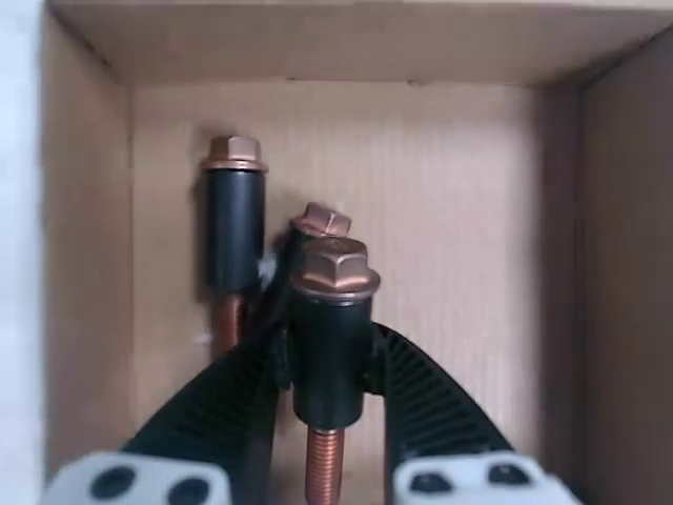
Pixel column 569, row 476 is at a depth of 16.0 cm.
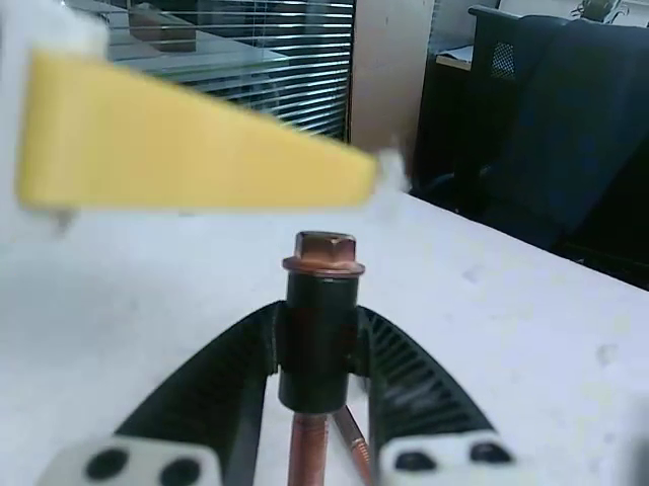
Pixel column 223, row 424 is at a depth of 8.5 cm.
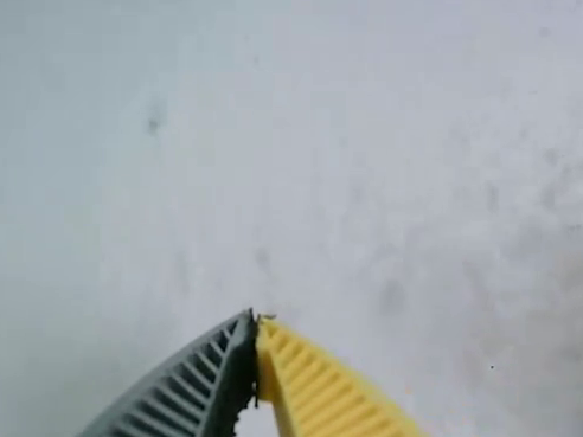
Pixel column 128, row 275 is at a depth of 26.5 cm.
